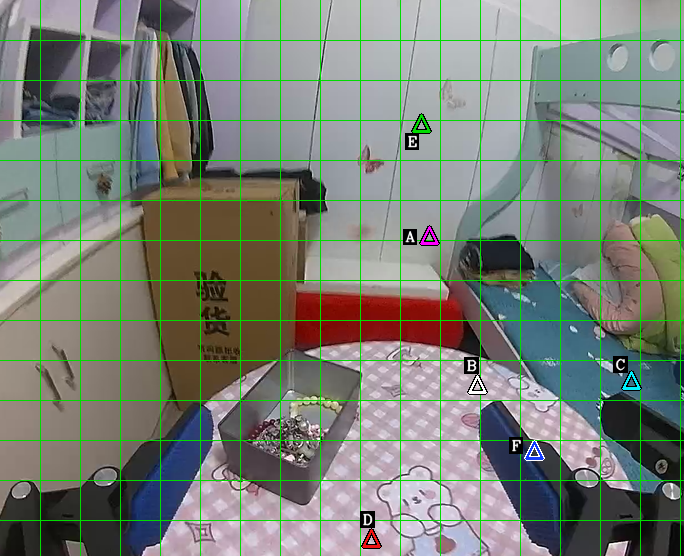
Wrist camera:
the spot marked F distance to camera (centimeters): 7.6
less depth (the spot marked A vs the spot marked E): spot marked E
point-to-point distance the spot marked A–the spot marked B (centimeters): 133.6
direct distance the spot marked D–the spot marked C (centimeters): 123.1
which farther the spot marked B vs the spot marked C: spot marked C
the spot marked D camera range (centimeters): 24.6
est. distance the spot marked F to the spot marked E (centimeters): 163.8
